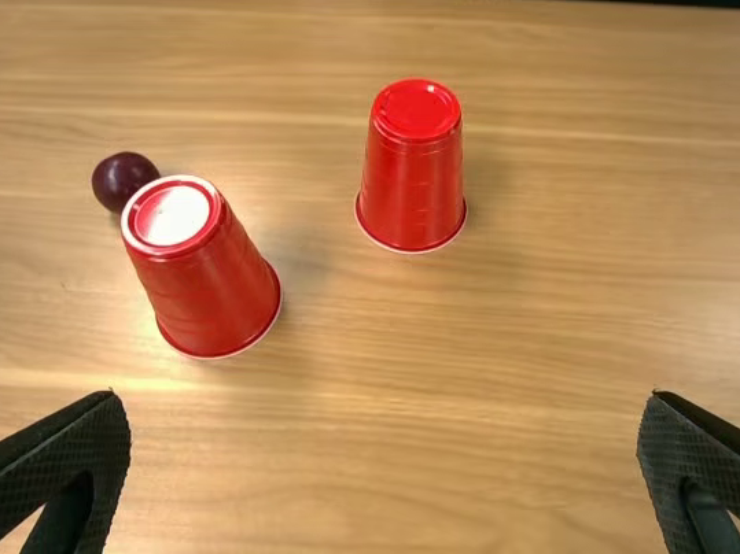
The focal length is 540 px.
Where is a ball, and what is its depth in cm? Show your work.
Position in the image: (124, 181)
Opposite edges: (96, 199), (144, 156)
Size in pixels = √((144 − 96)² + (199 − 156)²) = 64 px
Physical size ≈ 5.3 cm
Distance = focal length × physical size ÷ size in pixels = 540 × 5.3 ÷ 64 = 44.7 cm
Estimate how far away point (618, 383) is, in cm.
37.3
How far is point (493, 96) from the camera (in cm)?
54.5
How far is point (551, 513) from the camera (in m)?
0.326
